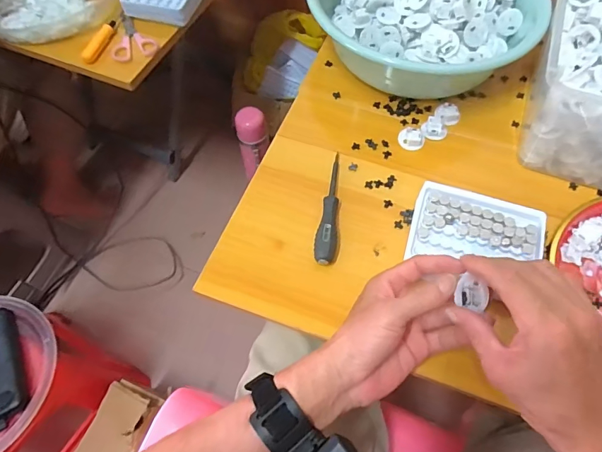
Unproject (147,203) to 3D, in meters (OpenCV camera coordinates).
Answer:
(-0.357, -0.055, 1.011)

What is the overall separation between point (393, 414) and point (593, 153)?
38.9 cm

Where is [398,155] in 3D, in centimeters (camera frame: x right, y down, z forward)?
(12.0, -8.7, 49.9)

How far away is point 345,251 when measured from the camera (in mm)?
451

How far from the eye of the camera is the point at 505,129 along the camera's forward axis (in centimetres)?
50.8

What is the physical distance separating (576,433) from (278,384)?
0.691ft

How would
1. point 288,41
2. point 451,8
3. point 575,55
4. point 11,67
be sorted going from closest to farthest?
point 575,55 < point 451,8 < point 11,67 < point 288,41

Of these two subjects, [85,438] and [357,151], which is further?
[85,438]

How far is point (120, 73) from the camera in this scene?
1.859 ft

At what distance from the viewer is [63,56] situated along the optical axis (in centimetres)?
60.3

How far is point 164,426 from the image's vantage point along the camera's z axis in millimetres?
372

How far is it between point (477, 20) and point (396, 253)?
1.012 ft

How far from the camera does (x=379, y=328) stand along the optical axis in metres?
0.328

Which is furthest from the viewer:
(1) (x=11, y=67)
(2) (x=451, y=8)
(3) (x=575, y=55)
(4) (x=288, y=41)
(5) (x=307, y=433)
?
(4) (x=288, y=41)

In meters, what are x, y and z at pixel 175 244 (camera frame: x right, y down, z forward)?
(-0.305, 0.043, 1.059)

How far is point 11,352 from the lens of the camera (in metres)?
0.594

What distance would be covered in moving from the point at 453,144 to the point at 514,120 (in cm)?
9.0

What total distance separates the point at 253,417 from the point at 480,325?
186mm

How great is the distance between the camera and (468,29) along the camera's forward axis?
49.1 centimetres

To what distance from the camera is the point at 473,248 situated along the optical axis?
411 mm

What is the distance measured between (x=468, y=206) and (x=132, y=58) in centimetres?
47.7

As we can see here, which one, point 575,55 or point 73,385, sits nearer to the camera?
point 575,55

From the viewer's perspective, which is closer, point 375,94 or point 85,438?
point 375,94
